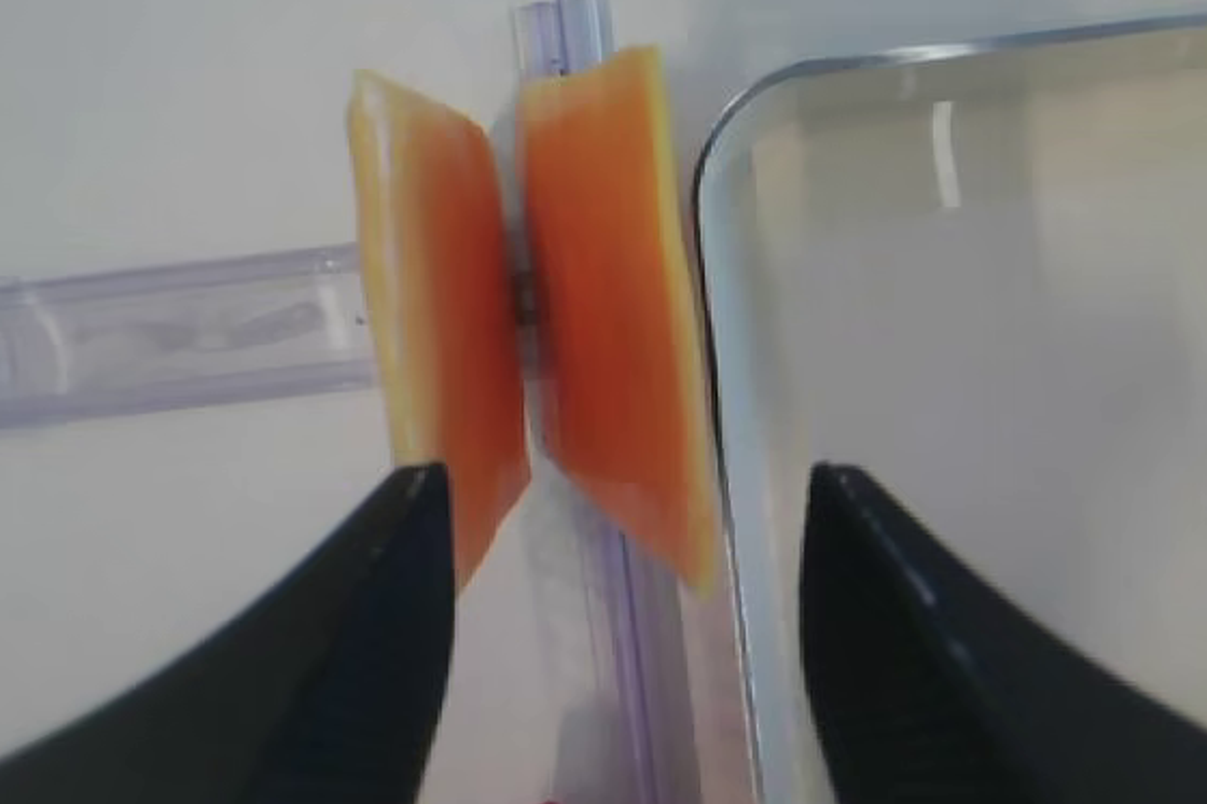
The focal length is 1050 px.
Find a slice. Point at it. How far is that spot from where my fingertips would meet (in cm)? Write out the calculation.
Where the fingertips would meet: pixel (629, 507), depth ≈ 12.1 cm
Slice: pixel (434, 255), depth ≈ 17.7 cm
Forward = object depth - fingertip depth = 17.7 - 12.1 = 5.6 cm
Right of the fingertips ≈ -3.2 cm
Down from the fingertips ≈ -2.9 cm
Total distance = sqrt(forward^2 + right^2 + down^2) = sqrt(5.6^2 + (-3.2)^2 + (-2.9)^2) = 7.1 cm
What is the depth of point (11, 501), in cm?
26.8
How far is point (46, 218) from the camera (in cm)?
26.0
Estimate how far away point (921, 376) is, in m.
0.25
